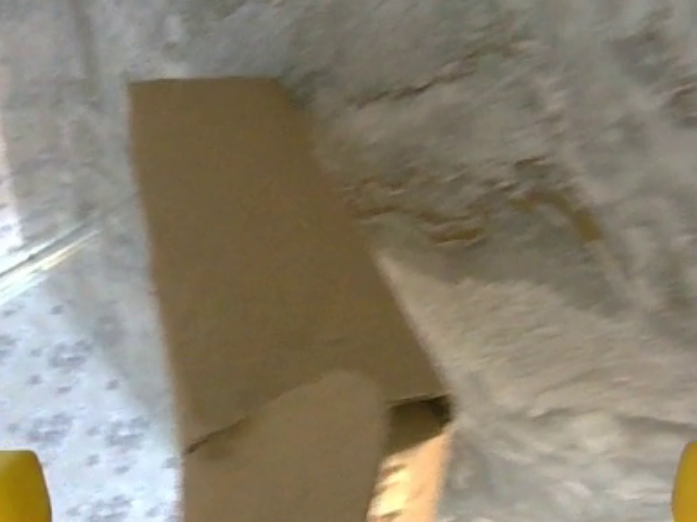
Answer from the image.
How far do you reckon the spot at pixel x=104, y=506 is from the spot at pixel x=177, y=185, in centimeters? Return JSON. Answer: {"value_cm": 71.7}
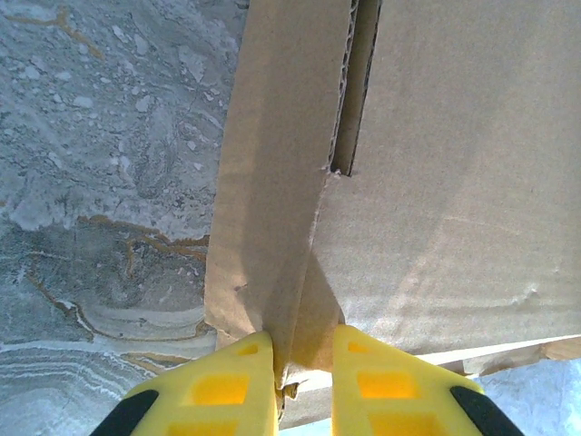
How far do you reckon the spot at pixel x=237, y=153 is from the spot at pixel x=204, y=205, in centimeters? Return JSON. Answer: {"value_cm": 2.2}
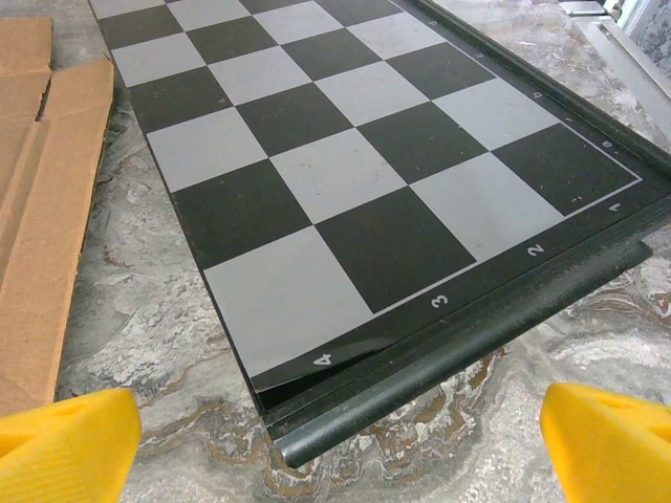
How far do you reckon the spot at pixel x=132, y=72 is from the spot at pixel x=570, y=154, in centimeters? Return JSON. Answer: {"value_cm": 20.6}
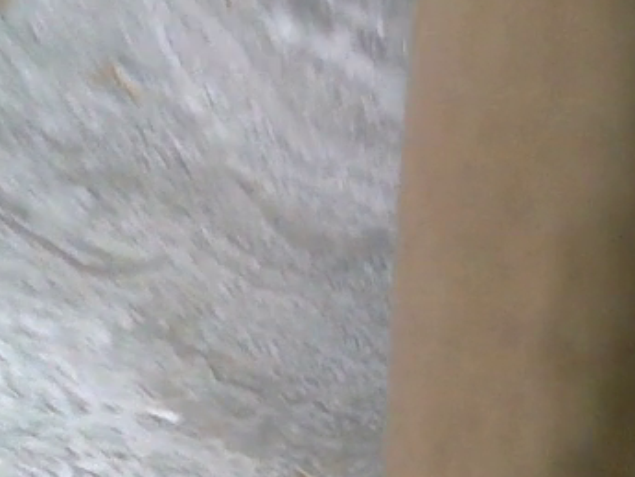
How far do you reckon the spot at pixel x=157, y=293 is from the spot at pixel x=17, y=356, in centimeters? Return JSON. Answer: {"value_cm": 3.6}
